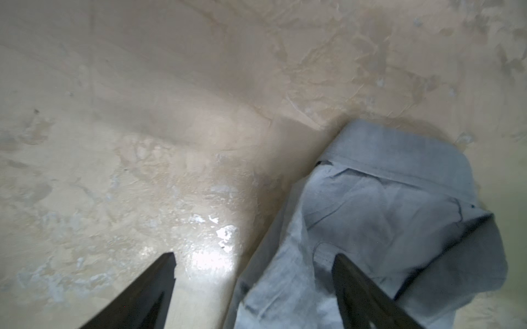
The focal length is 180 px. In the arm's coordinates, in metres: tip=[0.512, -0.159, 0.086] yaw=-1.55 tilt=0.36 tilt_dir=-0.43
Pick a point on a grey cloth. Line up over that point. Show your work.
Grey cloth: pixel (399, 213)
Where the gripper would land: (238, 209)
Error right in the image ≈ 0.143 m
Error up in the image ≈ -0.006 m
Image right, in the arm's axes = (cos(yaw), sin(yaw)) = (cos(-1.55), sin(-1.55)) = (0.021, -1.000)
Image up, in the arm's axes = (-sin(yaw), cos(yaw)) = (1.000, 0.021)
Move = error right × image right + error up × image up = 0.143 × (0.021, -1.000) + (-0.006) × (1.000, 0.021) = (-0.003, -0.143) m
New position = tip + move = (0.512, -0.159) + (-0.003, -0.143) = (0.509, -0.302) m
Length of the move = √((-0.003)² + (-0.143)²) = 0.143 m
Lined up to begin with (within 0.02 m)? 0.143 ≥ 0.02, so no
